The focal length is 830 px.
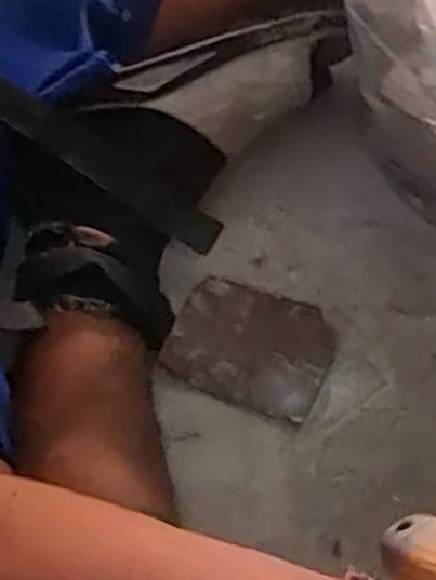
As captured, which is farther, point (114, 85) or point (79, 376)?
point (114, 85)

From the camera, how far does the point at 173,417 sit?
505 millimetres

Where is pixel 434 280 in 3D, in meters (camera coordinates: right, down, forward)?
(0.139, -0.006, 0.529)

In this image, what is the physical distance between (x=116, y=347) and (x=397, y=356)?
173 millimetres

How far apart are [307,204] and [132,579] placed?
0.34 m

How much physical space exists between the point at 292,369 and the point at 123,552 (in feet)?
0.79

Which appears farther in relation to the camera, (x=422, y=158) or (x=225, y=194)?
(x=225, y=194)

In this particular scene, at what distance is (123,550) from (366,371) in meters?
0.26

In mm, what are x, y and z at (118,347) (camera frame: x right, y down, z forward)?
(-57, 33, 476)

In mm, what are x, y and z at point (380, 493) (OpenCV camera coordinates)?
(93, 116, 464)

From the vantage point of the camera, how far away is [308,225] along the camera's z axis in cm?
55.7

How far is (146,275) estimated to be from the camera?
20.01 inches

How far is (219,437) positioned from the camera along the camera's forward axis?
0.50m

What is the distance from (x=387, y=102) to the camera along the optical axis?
1.577ft

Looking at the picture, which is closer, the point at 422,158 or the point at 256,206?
the point at 422,158

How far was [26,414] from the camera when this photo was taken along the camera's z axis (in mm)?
447

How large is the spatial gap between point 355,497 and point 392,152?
222 millimetres

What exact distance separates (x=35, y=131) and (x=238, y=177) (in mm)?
141

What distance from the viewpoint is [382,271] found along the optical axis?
538 mm

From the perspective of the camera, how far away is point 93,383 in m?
0.46

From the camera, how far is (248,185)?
22.54 inches
